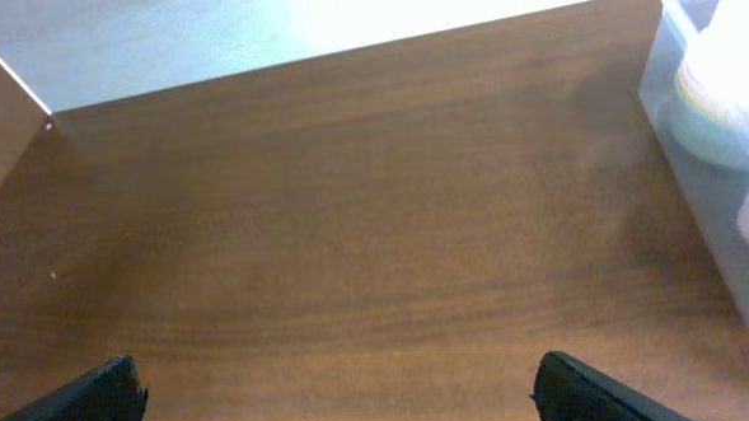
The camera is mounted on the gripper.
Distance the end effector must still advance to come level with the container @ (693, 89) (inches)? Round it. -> 10 inches more.
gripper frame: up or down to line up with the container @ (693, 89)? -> Move up.
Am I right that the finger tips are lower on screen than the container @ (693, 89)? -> Yes.
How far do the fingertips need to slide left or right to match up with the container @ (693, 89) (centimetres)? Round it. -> Close to 26 centimetres right.
